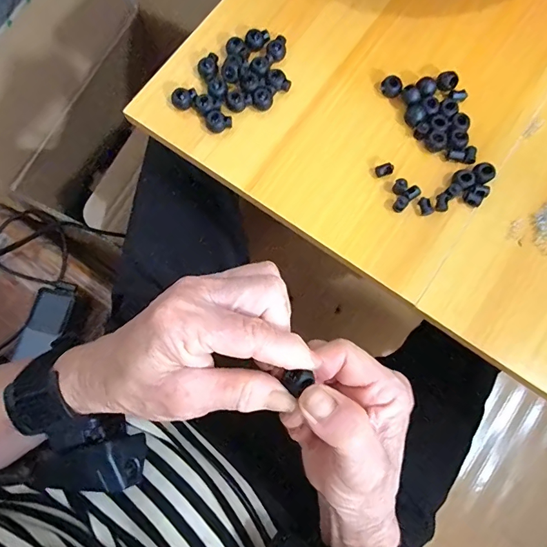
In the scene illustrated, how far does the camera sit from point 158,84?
1.188 ft

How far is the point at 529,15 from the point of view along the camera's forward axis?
0.380 meters

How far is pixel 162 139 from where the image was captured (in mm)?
353

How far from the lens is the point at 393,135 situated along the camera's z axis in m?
0.353

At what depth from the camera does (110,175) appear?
591 millimetres

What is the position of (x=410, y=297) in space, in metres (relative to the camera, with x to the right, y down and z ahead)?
(0.108, 0.019, 0.322)

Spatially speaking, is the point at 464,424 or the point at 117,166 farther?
the point at 117,166

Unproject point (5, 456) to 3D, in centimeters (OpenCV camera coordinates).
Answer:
(-17.4, 11.9, 26.6)

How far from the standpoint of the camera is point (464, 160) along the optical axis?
0.344 meters

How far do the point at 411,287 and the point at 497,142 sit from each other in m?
0.150

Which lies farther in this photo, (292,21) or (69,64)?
(69,64)

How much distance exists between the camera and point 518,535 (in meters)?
0.728

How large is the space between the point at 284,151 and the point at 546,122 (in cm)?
22.7

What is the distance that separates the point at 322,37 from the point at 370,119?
9.3 cm

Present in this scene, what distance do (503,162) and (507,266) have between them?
9.0 cm

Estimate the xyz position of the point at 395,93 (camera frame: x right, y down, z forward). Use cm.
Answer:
(10.6, -15.7, 35.7)

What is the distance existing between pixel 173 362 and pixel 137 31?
30.40 inches

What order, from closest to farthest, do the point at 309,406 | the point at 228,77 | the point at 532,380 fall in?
the point at 309,406 → the point at 532,380 → the point at 228,77

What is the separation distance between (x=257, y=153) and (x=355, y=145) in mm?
85

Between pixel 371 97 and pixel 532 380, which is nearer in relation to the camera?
pixel 532 380

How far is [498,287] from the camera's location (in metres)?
0.323

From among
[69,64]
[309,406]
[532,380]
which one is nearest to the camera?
[309,406]

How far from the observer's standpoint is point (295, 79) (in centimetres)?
36.2
